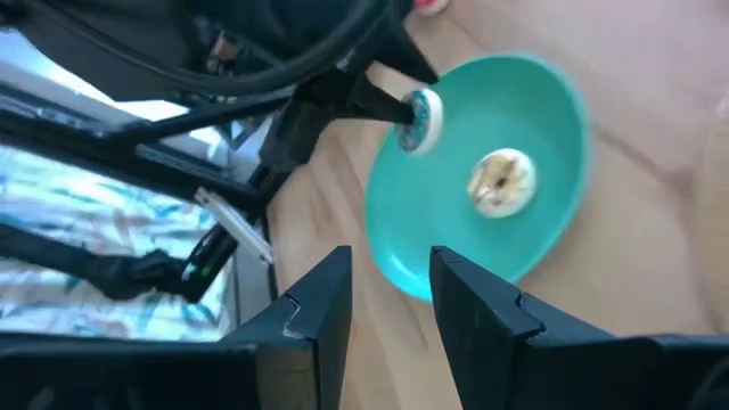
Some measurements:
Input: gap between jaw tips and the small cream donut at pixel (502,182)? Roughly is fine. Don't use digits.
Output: seventeen centimetres
